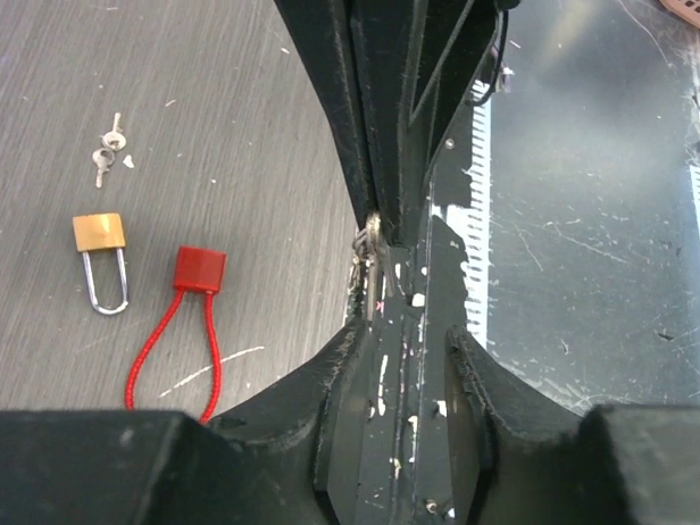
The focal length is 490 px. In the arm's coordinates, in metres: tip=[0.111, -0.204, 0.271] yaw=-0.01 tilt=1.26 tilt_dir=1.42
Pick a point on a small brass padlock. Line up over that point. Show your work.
Small brass padlock: at (100, 233)
Going straight down, the gripper lands at: (274, 409)
Gap right in the picture ≈ -0.134 m
Gap up in the picture ≈ 0.115 m
Picture right, in the arm's axes = (cos(yaw), sin(yaw)) = (cos(-0.01), sin(-0.01)) = (1.000, -0.010)
Picture up, in the arm's axes = (-sin(yaw), cos(yaw)) = (0.010, 1.000)
Move = gap right * picture right + gap up * picture up = -0.134 * (1.000, -0.010) + 0.115 * (0.010, 1.000) = (-0.133, 0.116) m
Target = tip + move = (0.111, -0.204) + (-0.133, 0.116) = (-0.022, -0.088) m
Distance to move = sqrt((-0.133)^2 + 0.116^2) = 0.176 m
Lined up already (within 0.02 m)? 0.176 >= 0.02, so no
